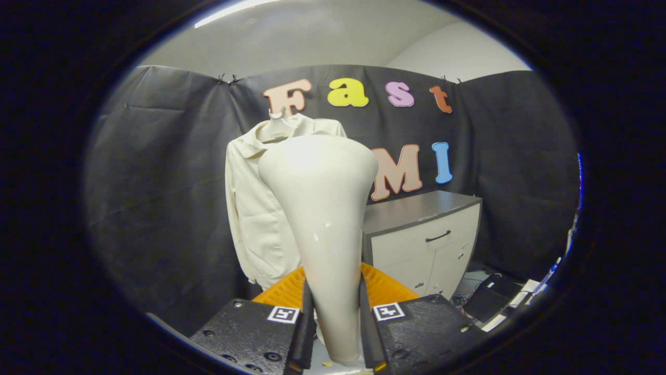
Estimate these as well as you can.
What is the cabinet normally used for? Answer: It is normally used for storing things.
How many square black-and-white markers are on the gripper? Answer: There are two square markers on the gripper.
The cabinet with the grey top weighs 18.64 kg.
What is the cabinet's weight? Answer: 18.64 kg
The cream steamer at (322, 208) — depth? Roughly is fine. Tell me briefly. Answer: Maybe 11 cm.
Depth to point (195, 234), please. Roughly is fine. Tell me briefly. Answer: Close to 46 cm.
distance from the cream steamer at (322, 208) to point (388, 221)? Roughly is fine. Tell me briefly. Answer: About 47 cm, straight-line.
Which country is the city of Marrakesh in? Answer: Morocco
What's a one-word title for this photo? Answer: Gripping
